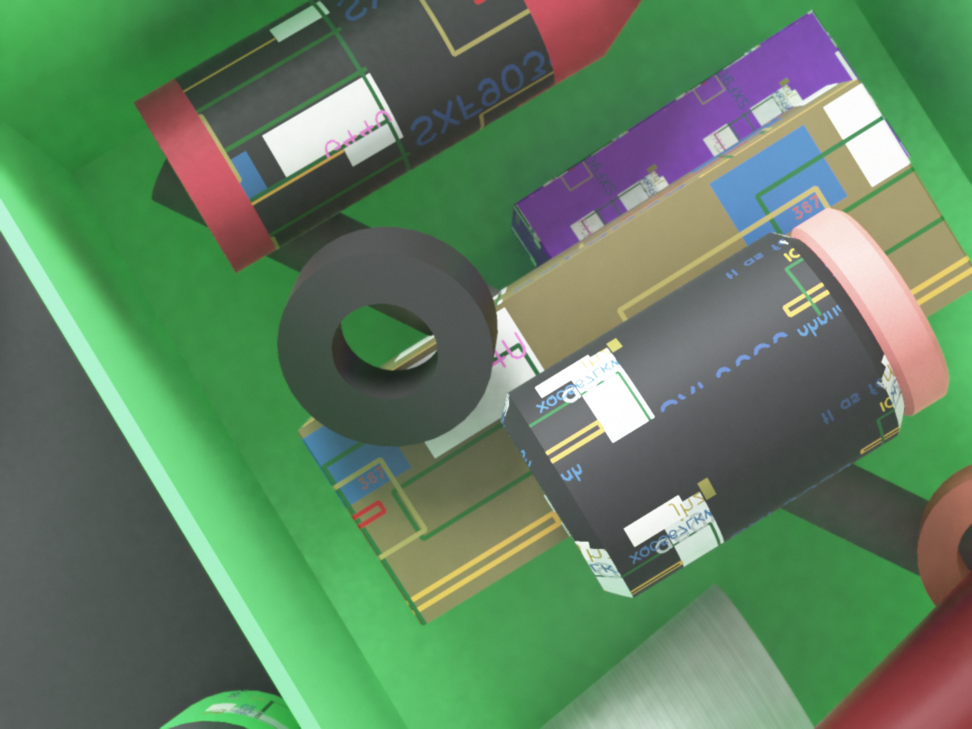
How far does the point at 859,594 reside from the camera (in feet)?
2.496

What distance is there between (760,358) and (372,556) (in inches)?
9.83

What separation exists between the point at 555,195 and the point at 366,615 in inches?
7.03

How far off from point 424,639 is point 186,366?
13.7cm

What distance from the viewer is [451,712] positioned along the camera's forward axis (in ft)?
2.486

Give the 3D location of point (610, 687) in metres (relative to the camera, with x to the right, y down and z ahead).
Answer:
(0.043, 0.113, 0.703)

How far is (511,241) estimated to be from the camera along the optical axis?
769mm

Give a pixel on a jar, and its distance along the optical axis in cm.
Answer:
[726,399], 55.4 cm

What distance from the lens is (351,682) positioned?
2.198ft

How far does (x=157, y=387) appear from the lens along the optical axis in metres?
0.638

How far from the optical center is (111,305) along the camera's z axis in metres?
0.648

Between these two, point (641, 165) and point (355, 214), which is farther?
point (355, 214)

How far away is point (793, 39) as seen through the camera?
704 mm

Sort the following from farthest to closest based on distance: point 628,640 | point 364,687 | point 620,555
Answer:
point 628,640
point 364,687
point 620,555

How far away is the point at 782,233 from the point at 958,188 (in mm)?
176

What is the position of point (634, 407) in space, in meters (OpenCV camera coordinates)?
(0.041, 0.012, 0.556)

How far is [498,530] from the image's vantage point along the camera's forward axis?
2.083ft

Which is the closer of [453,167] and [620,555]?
[620,555]
